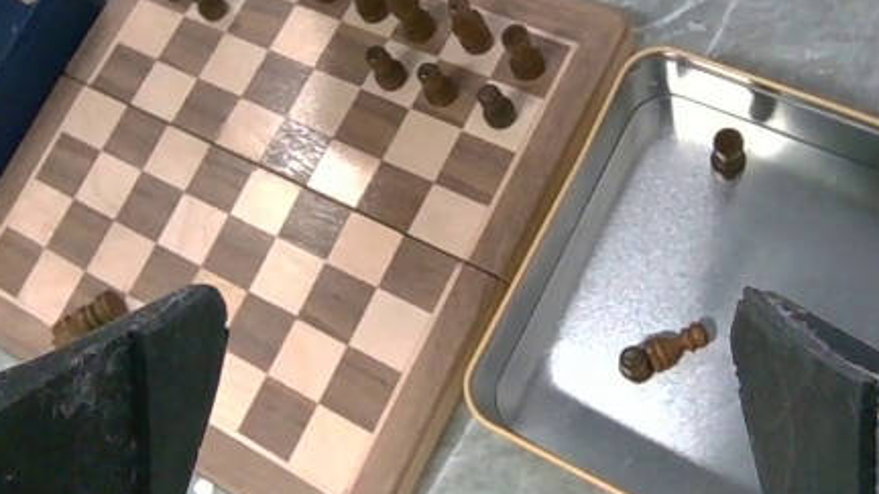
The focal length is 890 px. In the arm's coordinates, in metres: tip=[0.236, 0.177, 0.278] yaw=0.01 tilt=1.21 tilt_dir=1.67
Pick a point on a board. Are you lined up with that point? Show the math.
Board: at (222, 165)
Going straight down, the gripper lands at: (636, 435)
Offset right in the image ≈ -0.206 m
Offset up in the image ≈ 0.137 m
Image right, in the arm's axes = (cos(yaw), sin(yaw)) = (cos(0.01), sin(0.01)) = (1.000, 0.010)
Image up, in the arm's axes = (-sin(yaw), cos(yaw)) = (-0.010, 1.000)
Move = offset right × image right + offset up × image up = -0.206 × (1.000, 0.010) + 0.137 × (-0.010, 1.000) = (-0.207, 0.135) m
Target = tip + move = (0.236, 0.177) + (-0.207, 0.135) = (0.029, 0.312) m
Distance to move = √((-0.207)² + 0.135²) = 0.247 m
Lined up (within 0.02 m)? 0.247 ≥ 0.02, so no
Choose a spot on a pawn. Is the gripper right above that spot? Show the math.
Pawn: at (528, 64)
Going straight down, the gripper lands at: (636, 435)
Offset right in the image ≈ -0.041 m
Offset up in the image ≈ 0.171 m
Image right, in the arm's axes = (cos(yaw), sin(yaw)) = (cos(0.01), sin(0.01)) = (1.000, 0.010)
Image up, in the arm's axes = (-sin(yaw), cos(yaw)) = (-0.010, 1.000)
Move = offset right × image right + offset up × image up = -0.041 × (1.000, 0.010) + 0.171 × (-0.010, 1.000) = (-0.043, 0.171) m
Target = tip + move = (0.236, 0.177) + (-0.043, 0.171) = (0.193, 0.348) m
Distance to move = √((-0.043)² + 0.171²) = 0.176 m
Lined up (within 0.02 m)? 0.176 ≥ 0.02, so no
